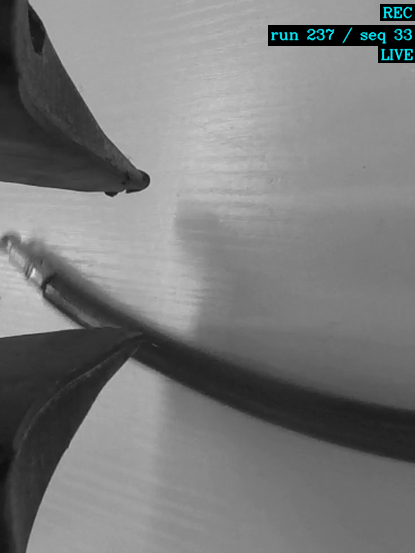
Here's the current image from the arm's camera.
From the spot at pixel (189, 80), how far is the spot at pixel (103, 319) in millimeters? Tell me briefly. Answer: About 91 millimeters, straight-line.
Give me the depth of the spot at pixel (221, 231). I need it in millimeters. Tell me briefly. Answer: About 156 millimeters from the camera.
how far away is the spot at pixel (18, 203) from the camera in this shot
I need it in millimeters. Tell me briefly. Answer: 202 millimeters from the camera.
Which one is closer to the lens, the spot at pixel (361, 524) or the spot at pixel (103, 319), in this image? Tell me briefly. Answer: The spot at pixel (361, 524), by the look of it.
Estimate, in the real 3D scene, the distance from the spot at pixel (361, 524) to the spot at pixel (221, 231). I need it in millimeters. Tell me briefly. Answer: About 90 millimeters.
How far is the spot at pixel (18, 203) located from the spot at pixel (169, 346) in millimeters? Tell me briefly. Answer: ~97 millimeters
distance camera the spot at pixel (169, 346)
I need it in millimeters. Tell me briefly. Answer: Roughly 158 millimeters.
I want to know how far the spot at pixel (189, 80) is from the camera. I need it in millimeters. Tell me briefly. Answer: The camera is 171 millimeters from the spot at pixel (189, 80).
